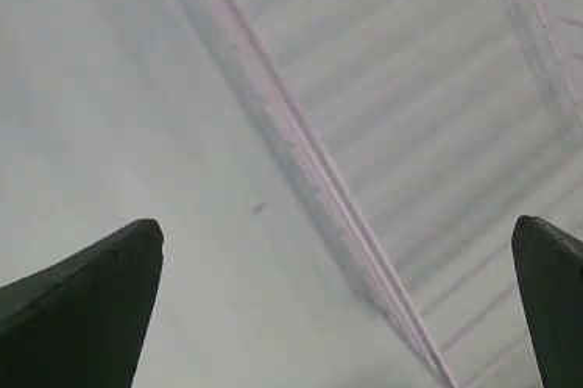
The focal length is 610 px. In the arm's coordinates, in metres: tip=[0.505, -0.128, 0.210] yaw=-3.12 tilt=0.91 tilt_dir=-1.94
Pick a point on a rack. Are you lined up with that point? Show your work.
Rack: at (498, 0)
Spot straight below the gripper: (186, 161)
Offset right in the image ≈ 0.207 m
Offset up in the image ≈ 0.098 m
Image right, in the arm's axes = (cos(yaw), sin(yaw)) = (cos(-3.12), sin(-3.12)) = (-1.000, -0.022)
Image up, in the arm's axes = (-sin(yaw), cos(yaw)) = (0.022, -1.000)
Move = offset right · image right + offset up · image up = 0.207 · (-1.000, -0.022) + 0.098 · (0.022, -1.000) = (-0.205, -0.103) m
Goal = tip + move = (0.505, -0.128) + (-0.205, -0.103) = (0.300, -0.231) m
Distance to move = √((-0.205)² + (-0.103)²) = 0.229 m
Lined up (within 0.02 m)? 0.229 ≥ 0.02, so no
